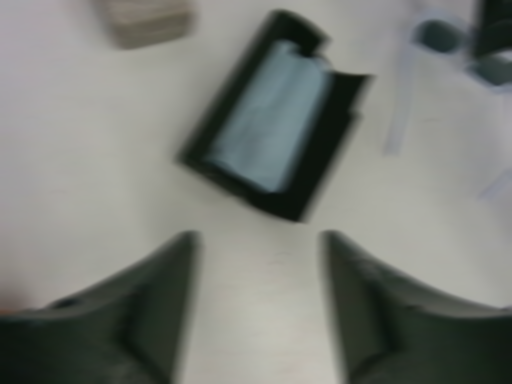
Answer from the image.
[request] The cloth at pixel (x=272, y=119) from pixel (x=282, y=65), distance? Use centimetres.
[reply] Roughly 5.5 cm.
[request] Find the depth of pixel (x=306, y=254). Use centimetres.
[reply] Roughly 27.8 cm.
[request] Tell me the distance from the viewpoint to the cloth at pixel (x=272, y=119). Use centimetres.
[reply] Roughly 28.3 cm.
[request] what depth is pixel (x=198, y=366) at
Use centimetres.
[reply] Roughly 23.8 cm.
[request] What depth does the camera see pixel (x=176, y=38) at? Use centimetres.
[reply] Roughly 28.1 cm.
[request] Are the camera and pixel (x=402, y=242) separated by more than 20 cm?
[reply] Yes.
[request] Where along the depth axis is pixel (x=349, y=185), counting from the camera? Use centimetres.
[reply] Roughly 30.2 cm.
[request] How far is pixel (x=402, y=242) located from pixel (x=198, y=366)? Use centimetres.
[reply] Roughly 20.6 cm.
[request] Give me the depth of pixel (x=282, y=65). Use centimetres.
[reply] Roughly 29.7 cm.
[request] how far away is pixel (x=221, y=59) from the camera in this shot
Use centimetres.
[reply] Roughly 29.1 cm.
